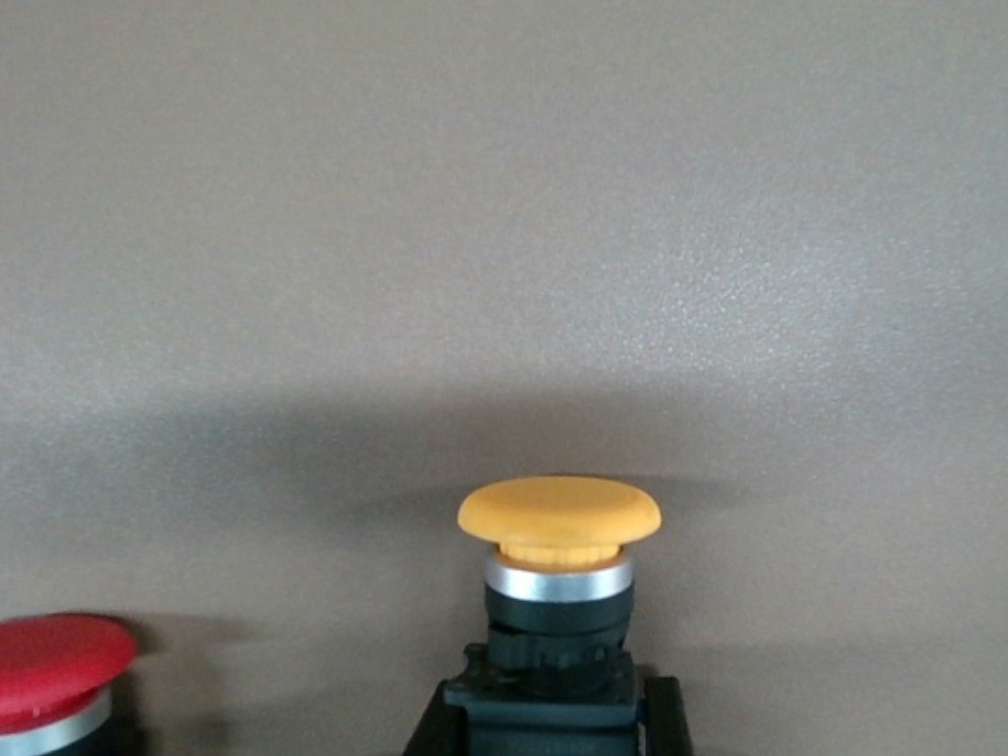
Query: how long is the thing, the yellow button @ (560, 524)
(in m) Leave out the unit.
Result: 0.038
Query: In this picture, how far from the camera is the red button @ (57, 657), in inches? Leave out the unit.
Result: 5.7
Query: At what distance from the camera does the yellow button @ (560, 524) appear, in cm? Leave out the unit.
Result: 13.5
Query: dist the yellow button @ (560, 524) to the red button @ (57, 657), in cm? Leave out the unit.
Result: 10.5
